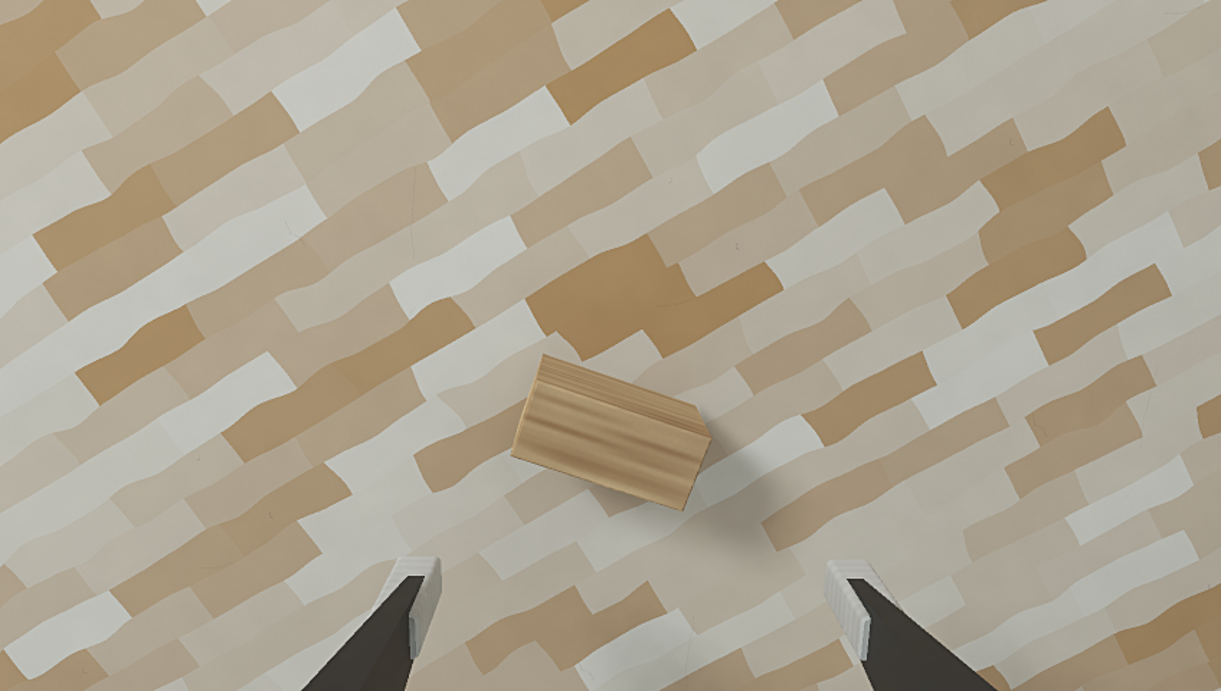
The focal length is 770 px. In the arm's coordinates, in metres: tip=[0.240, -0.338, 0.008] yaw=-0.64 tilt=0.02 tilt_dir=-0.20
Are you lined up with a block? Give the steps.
Block: pixel (612, 434)
Spot straight below the gripper: (621, 481)
Error right in the image ≈ -0.004 m
Error up in the image ≈ 0.024 m
Image right, in the arm's axes = (cos(yaw), sin(yaw)) = (cos(-0.64), sin(-0.64)) = (0.802, -0.597)
Image up, in the arm's axes = (-sin(yaw), cos(yaw)) = (0.597, 0.802)
Move = error right * image right + error up * image up = -0.004 * (0.802, -0.597) + 0.024 * (0.597, 0.802) = (0.011, 0.022) m
Target = tip + move = (0.240, -0.338) + (0.011, 0.022) = (0.251, -0.316) m
Length of the move = sqrt(0.011^2 + 0.022^2) = 0.025 m
Lined up (within 0.02 m)? 0.025 >= 0.02, so no
